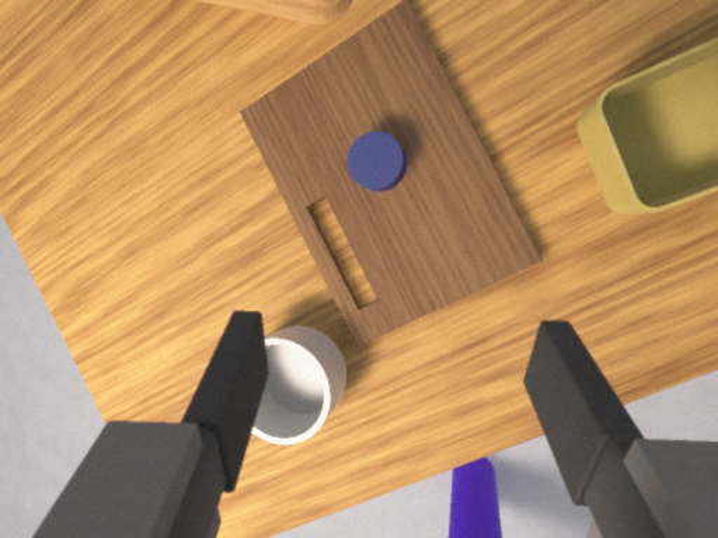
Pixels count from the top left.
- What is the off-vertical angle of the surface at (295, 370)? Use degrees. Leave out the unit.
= 90
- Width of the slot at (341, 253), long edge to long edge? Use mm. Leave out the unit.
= 17
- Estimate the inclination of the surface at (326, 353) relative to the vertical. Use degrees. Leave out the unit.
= 1
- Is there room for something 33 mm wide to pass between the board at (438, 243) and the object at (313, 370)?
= No.
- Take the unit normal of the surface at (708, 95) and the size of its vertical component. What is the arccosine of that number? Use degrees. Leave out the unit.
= 0
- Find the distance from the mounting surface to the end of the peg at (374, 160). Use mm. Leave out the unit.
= 20
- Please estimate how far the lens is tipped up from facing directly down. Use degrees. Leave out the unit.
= 15
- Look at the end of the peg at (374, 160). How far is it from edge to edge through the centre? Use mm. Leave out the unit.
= 37
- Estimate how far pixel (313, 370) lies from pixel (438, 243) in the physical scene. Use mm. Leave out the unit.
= 137
